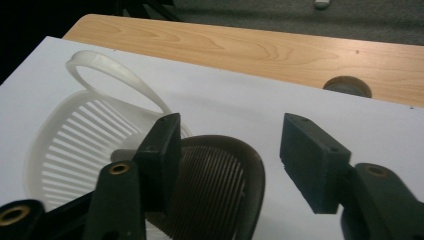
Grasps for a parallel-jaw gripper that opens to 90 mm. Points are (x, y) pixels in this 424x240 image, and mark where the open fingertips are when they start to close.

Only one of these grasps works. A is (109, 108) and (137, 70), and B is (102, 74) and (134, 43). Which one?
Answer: A

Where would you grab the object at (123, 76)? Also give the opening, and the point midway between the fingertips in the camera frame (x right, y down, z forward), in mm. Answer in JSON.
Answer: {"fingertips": [[113, 109], [138, 71]], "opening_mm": 33, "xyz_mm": [-58, -21, 150]}

